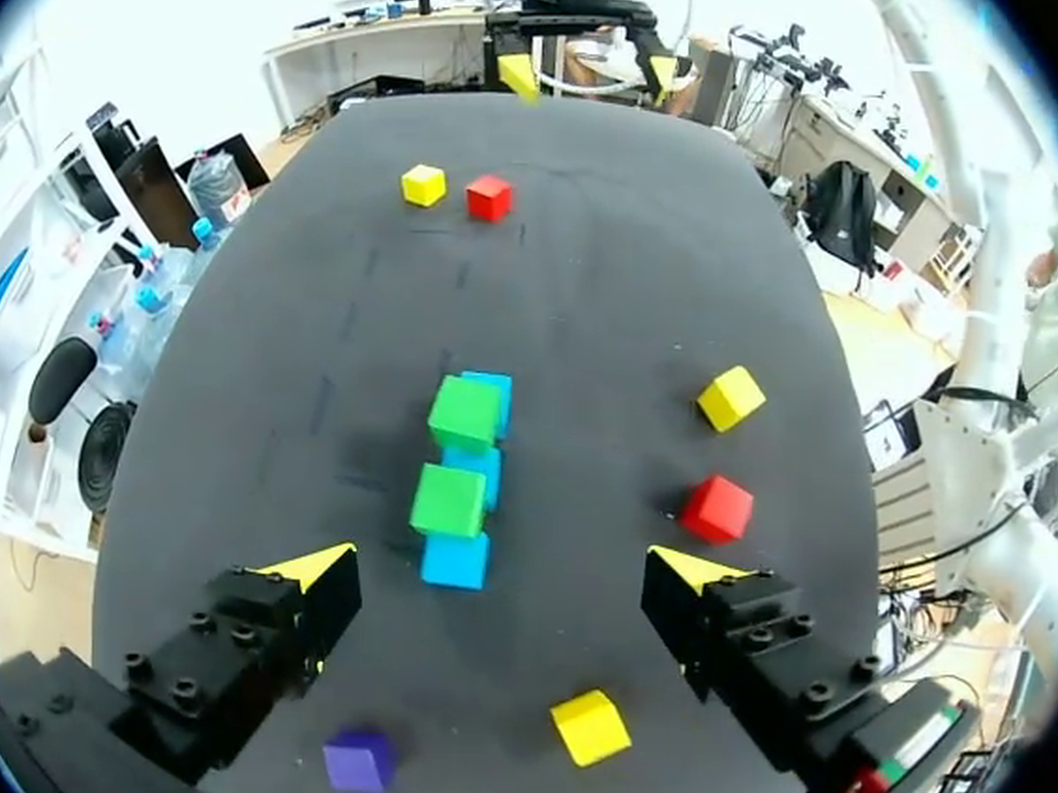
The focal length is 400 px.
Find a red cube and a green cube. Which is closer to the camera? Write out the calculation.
Red cube: pixel (717, 512), depth ≈ 20.1 cm
Green cube: pixel (451, 493), depth ≈ 17.7 cm
Comparison: 17.7 < 20.1
Answer: green cube
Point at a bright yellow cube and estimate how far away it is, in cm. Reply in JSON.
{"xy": [421, 182], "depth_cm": 33.1}
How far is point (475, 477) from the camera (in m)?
0.18
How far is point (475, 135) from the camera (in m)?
0.43
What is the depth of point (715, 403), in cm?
24.5
